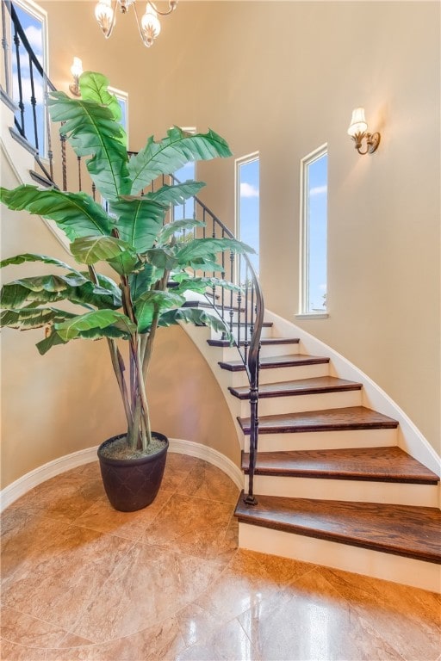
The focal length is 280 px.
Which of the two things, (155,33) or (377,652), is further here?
(155,33)

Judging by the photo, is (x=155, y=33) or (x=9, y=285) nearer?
(x=9, y=285)

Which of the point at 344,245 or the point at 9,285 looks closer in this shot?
the point at 9,285

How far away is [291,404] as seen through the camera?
86.1 inches

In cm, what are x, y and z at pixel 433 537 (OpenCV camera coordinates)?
(111, 108, 144)

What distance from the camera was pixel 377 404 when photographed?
221 cm

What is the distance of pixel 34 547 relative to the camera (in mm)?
1641

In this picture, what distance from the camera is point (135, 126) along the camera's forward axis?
13.4 ft

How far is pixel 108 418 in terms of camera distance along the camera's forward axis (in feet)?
8.82

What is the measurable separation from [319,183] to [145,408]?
2.98 m

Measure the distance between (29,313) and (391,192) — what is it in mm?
2619

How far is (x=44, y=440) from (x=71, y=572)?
1.12m

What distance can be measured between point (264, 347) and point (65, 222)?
2092 mm

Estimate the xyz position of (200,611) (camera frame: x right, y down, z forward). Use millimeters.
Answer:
(-94, 1305, 1286)

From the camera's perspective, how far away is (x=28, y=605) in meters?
1.31

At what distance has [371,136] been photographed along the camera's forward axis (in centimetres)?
220

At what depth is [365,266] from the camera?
234 centimetres

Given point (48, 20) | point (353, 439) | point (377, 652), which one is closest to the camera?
point (377, 652)

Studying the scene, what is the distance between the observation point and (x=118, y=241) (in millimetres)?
1336

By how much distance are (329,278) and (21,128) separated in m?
2.88

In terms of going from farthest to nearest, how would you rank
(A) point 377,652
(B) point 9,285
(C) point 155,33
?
1. (C) point 155,33
2. (B) point 9,285
3. (A) point 377,652

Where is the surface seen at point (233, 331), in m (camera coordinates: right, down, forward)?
(0.13, 0.01, 2.68)

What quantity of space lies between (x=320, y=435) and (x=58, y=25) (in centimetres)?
537
